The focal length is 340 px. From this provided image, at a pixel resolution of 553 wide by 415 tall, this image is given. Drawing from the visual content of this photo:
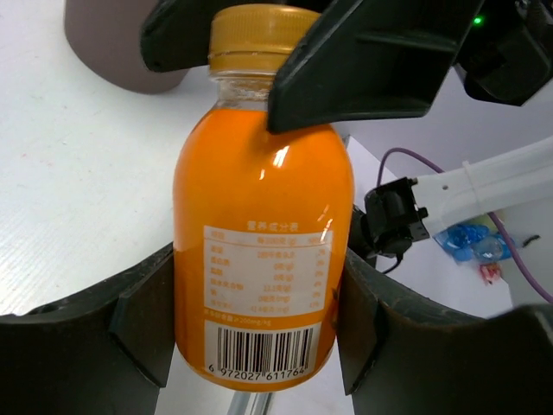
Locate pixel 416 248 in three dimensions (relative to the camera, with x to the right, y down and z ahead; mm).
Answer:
(294, 76, 680)

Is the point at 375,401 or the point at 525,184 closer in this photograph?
the point at 375,401

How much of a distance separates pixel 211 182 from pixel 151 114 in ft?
1.25

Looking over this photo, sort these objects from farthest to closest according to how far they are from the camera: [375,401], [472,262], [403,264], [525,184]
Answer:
[472,262] > [403,264] > [525,184] > [375,401]

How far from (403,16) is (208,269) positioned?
9.9 cm

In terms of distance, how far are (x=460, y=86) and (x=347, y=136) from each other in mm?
223

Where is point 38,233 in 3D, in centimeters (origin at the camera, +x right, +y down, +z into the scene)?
(-20.6, 2.0, 29.8)

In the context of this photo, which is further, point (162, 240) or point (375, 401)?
point (162, 240)

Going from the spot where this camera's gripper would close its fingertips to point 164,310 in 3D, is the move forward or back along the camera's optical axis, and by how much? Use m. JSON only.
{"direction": "back", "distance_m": 0.037}

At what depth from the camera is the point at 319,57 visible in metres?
0.08

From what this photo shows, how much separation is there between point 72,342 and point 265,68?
0.266 feet

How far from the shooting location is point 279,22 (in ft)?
0.30

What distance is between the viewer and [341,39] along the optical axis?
0.09 metres

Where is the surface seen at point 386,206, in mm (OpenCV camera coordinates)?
(150, -6, 435)

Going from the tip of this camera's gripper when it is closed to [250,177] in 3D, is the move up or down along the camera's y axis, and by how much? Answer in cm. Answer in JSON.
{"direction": "up", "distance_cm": 2.6}

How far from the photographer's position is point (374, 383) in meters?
0.08

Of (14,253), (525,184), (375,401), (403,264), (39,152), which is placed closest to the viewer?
(375,401)

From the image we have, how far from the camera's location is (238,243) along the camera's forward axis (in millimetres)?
97

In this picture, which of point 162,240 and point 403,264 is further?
point 403,264

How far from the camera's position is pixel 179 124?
1.496 ft

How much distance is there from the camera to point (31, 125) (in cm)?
33.7

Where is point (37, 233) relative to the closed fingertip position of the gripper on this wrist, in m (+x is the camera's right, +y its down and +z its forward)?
(-0.201, 0.003, 0.148)

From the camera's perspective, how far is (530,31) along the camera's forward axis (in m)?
0.19

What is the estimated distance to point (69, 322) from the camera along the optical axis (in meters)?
0.06

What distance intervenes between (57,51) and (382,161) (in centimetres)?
59.6

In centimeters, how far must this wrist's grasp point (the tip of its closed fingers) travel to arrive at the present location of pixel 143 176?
28.1
